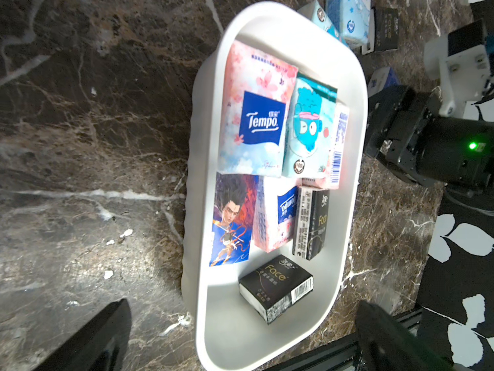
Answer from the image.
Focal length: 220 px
**Question:** In which direction and by how much should the end effector translate sideways to align with the white box at pixel (237, 343), in cm? Tell me briefly.
**Answer:** Around 0.9 cm left.

**Question:** Teleop check: in the wrist view, should I jog up or down to line up with the light-blue cartoon pack at pixel (312, 108), and how far, in cm? Answer in a sentence.
**Answer:** Offset is 6.2 cm up.

**Question:** Quick one: lateral offset from the jaws to the light-blue cartoon pack at pixel (312, 108), in cm? Answer in a sentence.
**Answer:** That's 4.8 cm right.

**Question:** how far ahead of the gripper tips is the white box at pixel (237, 343) along its axis
In cm, please. Answer in a sentence.
**Answer:** It's 4.6 cm.

**Question:** Identify whether the end effector should move up or down in the wrist image to point at the white box at pixel (237, 343). Answer in a sentence.
**Answer:** The answer is down.

